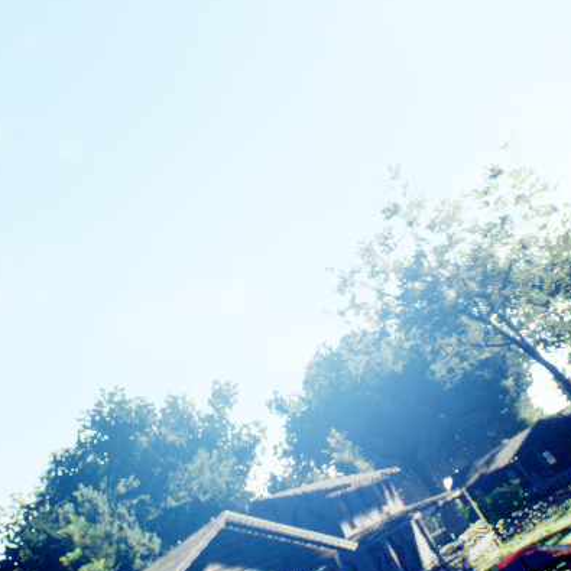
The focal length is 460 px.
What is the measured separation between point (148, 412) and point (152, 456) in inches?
176

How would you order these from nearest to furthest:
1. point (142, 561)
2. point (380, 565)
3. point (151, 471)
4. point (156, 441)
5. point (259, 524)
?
point (259, 524) < point (380, 565) < point (142, 561) < point (156, 441) < point (151, 471)

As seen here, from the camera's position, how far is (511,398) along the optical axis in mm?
79833

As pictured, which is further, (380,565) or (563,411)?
(563,411)

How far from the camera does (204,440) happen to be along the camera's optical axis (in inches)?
2006

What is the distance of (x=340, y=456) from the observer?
2596 inches

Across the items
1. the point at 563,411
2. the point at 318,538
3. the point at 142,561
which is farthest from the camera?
the point at 563,411

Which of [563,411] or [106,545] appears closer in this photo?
[106,545]

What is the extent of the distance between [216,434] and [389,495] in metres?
21.2

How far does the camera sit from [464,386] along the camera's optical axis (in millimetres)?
76121

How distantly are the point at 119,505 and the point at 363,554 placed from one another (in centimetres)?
2260

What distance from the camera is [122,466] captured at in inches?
1745

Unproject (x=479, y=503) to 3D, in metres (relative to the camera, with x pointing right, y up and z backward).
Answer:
(20.91, -23.95, -50.75)

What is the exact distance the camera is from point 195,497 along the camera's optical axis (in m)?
42.8

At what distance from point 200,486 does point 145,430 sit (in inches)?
480

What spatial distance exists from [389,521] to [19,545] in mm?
29921

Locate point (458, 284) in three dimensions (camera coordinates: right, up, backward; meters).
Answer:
(13.02, -0.07, -35.51)

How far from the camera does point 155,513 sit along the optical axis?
42722mm

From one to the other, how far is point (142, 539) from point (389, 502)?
21.2m

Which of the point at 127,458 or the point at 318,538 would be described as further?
the point at 127,458

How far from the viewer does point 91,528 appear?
3307 centimetres

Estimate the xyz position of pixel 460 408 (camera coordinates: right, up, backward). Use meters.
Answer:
(28.47, -20.50, -76.67)

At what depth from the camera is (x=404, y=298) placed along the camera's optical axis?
3484cm
